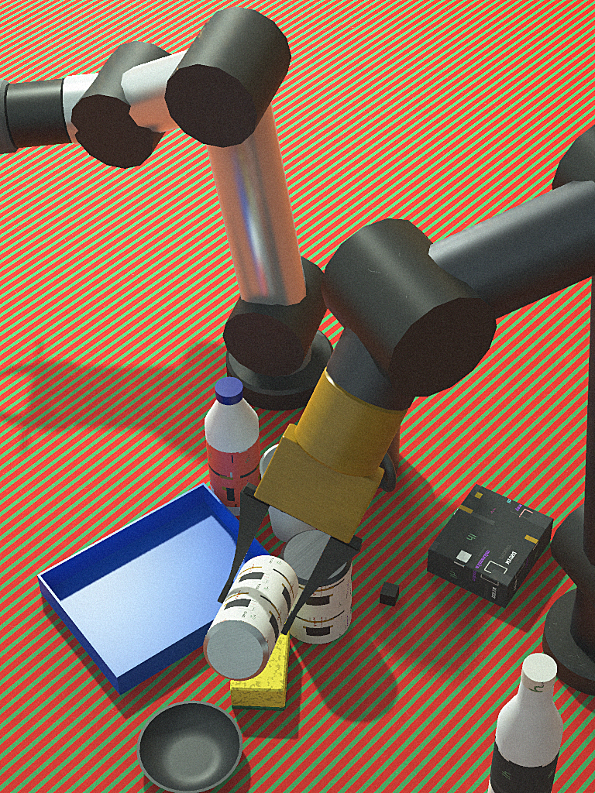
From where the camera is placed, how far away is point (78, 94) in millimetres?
1770

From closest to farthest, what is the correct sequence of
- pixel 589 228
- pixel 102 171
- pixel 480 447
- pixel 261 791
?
1. pixel 589 228
2. pixel 261 791
3. pixel 480 447
4. pixel 102 171

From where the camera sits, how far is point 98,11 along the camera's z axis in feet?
8.24

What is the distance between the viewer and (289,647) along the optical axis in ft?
5.38

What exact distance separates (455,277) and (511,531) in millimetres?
623

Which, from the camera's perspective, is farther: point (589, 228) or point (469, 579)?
point (469, 579)

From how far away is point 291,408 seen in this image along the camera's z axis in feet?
6.18

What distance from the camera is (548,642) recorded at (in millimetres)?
1612

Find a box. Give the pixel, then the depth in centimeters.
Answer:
(490, 545), 169.0 centimeters

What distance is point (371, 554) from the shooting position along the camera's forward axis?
1736 mm

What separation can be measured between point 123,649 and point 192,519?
0.618 feet

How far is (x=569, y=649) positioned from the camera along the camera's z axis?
1.60m

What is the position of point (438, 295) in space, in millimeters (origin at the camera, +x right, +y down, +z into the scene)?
(101, -72, 1115)

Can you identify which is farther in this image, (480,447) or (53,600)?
(480,447)

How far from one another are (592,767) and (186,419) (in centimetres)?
64.3

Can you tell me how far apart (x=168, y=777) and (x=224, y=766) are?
56 millimetres

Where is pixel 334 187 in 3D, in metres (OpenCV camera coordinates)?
(0.052, -0.294, 2.187)

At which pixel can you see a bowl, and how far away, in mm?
(189, 746), 1566 mm

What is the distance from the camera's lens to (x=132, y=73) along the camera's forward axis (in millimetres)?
1736
